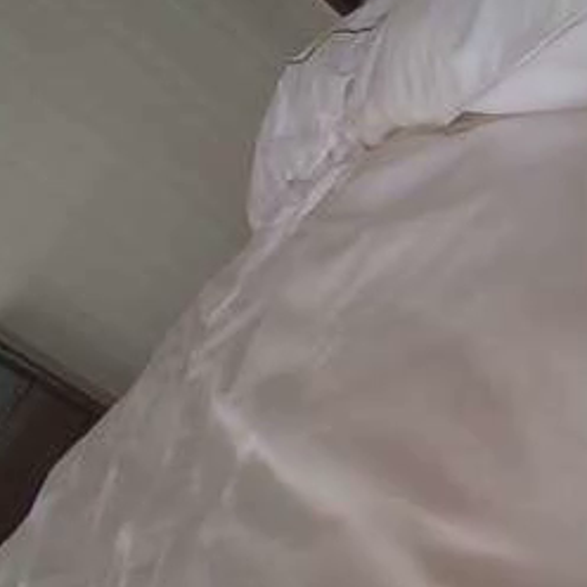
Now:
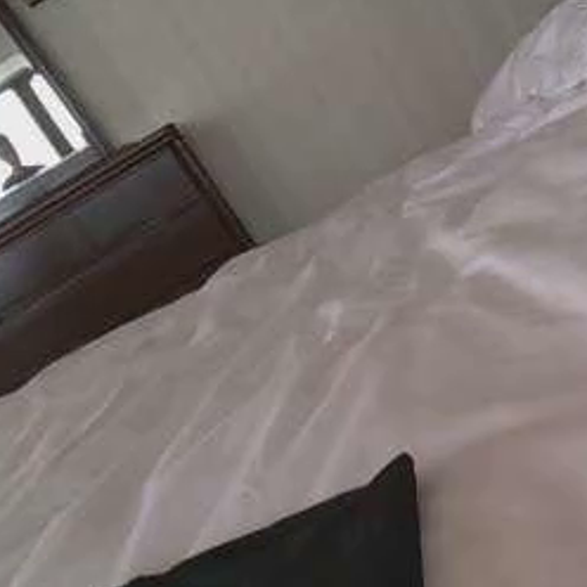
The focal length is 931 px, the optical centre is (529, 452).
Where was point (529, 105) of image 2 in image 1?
[290, 192]
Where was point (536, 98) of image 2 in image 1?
[294, 182]
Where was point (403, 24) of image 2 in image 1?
[168, 133]
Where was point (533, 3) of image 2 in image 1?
[287, 63]
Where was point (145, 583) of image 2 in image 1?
out of view
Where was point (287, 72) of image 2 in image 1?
[71, 224]
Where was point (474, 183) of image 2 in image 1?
[246, 315]
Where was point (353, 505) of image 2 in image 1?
out of view
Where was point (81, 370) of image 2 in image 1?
out of view
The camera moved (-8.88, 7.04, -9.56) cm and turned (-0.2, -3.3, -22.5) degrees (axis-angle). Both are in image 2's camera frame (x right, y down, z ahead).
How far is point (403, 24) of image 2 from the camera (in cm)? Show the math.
In image 1: (168, 133)
Lens distortion: small
Without the rotation = (168, 133) rotated by (0.2, 3.3, 22.5) degrees = (373, 33)
Shift in x = 373 - 403 = -30 px
Pixels from centre = 373 - 529 = -156 px
Depth = (focal length * move right - pixels from centre * move ahead) / shift = (931 * (-8.88) - (-156) * (-9.56)) / (-30) = (-8267.28 - 1491.36) / (-30) = -9758.64 / (-30) = 325.3 cm
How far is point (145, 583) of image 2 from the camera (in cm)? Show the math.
In image 1: out of view, so can't triangulate
Depth by eye ~ 45.6 cm
